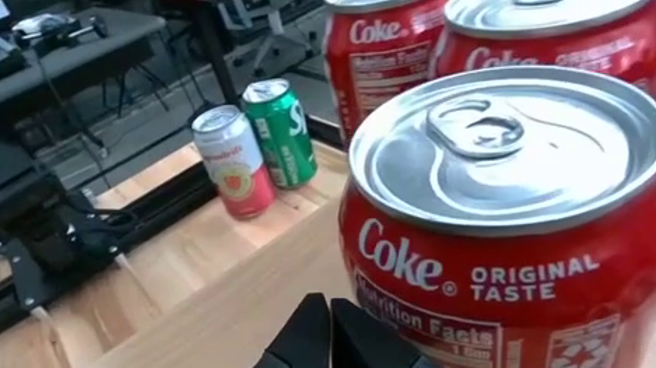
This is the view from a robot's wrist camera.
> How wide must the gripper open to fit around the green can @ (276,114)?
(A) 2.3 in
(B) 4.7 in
A
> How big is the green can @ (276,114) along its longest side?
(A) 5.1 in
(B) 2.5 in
A
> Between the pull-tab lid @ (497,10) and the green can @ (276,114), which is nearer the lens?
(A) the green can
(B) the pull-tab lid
B
